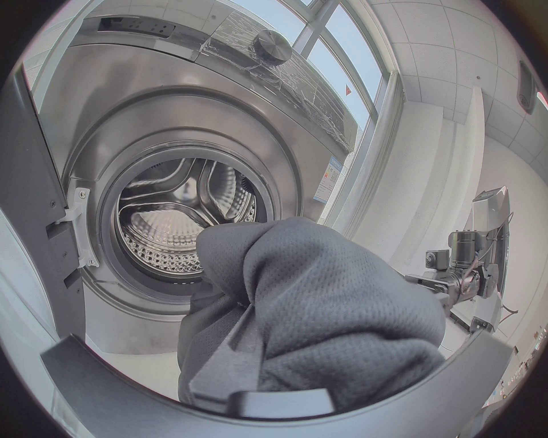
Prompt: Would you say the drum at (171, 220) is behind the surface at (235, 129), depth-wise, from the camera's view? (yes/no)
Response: yes

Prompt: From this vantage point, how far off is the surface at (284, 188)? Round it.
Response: 29 centimetres

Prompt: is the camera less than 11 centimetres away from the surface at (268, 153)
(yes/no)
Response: no

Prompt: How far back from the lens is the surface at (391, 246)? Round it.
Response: 178 centimetres

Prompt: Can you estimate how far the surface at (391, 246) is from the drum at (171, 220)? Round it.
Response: 248 centimetres

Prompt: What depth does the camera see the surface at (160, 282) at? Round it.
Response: 26 centimetres

